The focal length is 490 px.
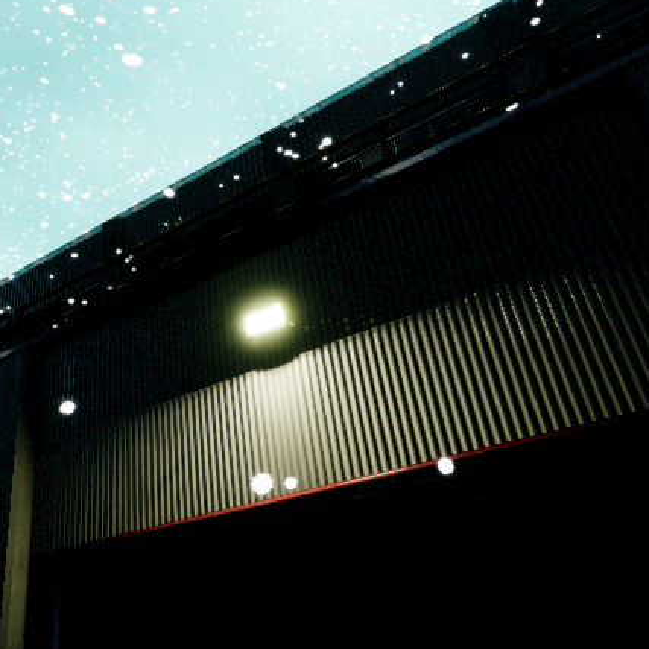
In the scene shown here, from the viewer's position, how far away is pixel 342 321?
14.5 feet

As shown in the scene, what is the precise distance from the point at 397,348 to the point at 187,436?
7.73 ft

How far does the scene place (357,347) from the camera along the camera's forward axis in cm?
429

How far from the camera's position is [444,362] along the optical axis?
3.86 m

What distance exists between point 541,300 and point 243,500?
3.08 m

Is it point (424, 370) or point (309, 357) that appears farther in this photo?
point (309, 357)

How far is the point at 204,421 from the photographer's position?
194 inches

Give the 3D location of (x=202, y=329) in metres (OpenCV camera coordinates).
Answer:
(-1.28, 0.04, 5.27)

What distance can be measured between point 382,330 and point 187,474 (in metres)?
2.40

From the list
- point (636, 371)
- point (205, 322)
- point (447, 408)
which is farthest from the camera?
point (205, 322)

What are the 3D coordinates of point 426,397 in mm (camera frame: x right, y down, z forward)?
(819, 580, 3869)

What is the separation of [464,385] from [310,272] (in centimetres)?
186

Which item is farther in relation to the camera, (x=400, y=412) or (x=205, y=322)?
(x=205, y=322)

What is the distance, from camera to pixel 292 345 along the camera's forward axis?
4639mm

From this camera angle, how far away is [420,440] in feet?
12.5

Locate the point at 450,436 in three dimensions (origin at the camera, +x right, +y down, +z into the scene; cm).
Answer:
(97, 86, 370)

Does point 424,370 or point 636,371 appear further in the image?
point 424,370

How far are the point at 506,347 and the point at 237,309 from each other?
2.72 meters

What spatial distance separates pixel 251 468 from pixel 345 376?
1231mm

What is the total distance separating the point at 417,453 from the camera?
3797 mm

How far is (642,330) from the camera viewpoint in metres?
3.22

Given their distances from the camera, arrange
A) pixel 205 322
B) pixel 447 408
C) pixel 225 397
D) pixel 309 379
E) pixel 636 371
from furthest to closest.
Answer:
pixel 205 322, pixel 225 397, pixel 309 379, pixel 447 408, pixel 636 371

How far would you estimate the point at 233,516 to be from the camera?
449 cm
